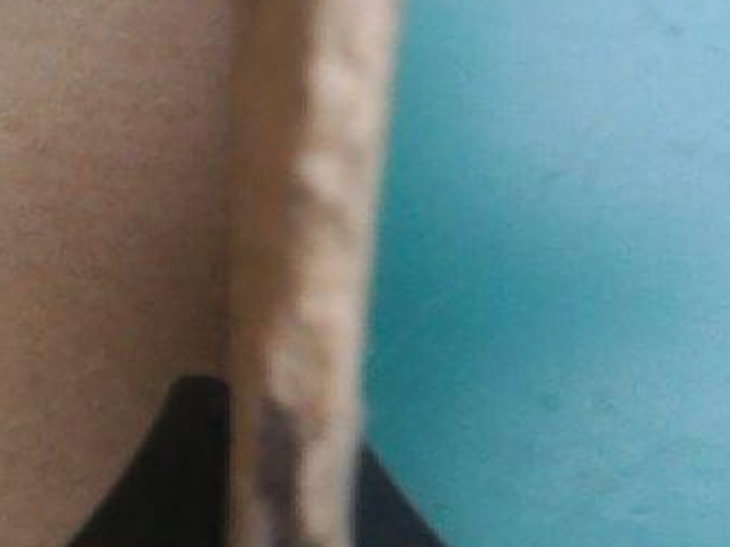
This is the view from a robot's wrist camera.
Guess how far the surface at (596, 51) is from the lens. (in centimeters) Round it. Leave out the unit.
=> 15
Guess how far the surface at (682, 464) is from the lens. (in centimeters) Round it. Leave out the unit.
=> 17
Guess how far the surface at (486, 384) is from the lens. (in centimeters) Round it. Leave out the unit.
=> 16
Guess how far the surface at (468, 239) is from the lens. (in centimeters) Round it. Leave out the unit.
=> 16
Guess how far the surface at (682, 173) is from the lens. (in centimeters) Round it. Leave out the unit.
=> 16
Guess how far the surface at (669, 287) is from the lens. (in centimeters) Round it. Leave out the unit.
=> 16
